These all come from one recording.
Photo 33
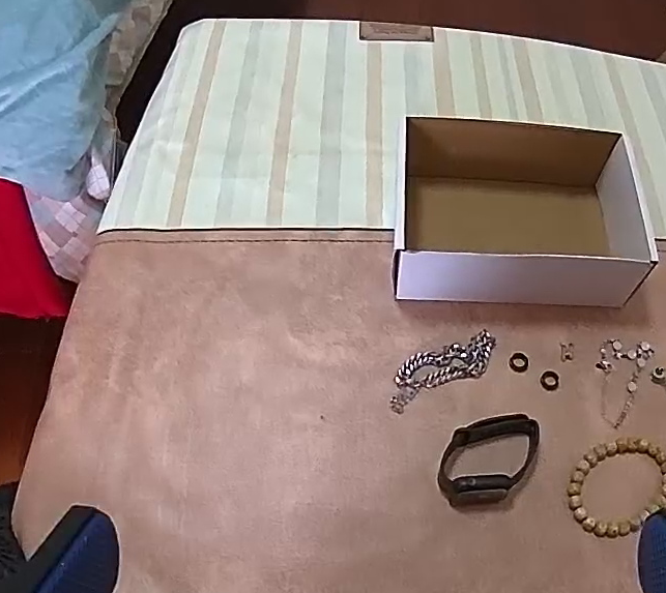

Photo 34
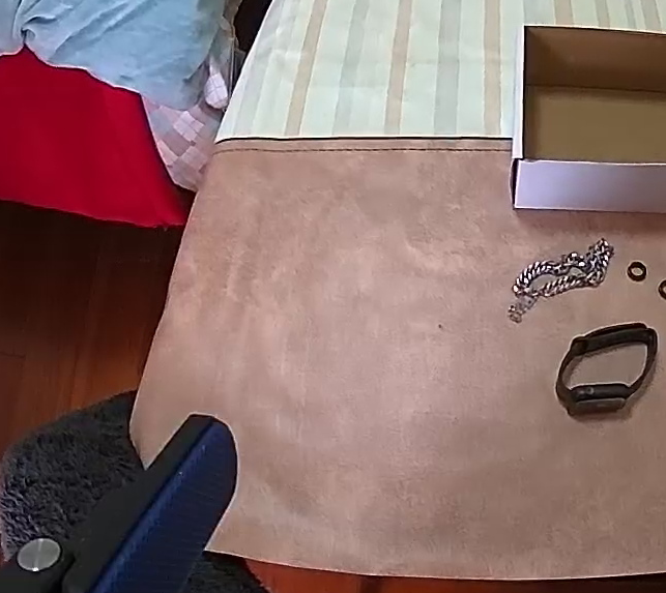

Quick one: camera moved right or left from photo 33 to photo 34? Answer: Left
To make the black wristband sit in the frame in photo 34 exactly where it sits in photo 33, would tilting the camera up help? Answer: Yes
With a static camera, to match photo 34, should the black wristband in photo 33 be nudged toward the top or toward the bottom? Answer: Toward the top
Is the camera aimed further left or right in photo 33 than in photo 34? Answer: Right
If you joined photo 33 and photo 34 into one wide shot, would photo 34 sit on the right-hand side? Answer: No
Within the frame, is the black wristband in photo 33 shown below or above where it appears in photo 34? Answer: Below
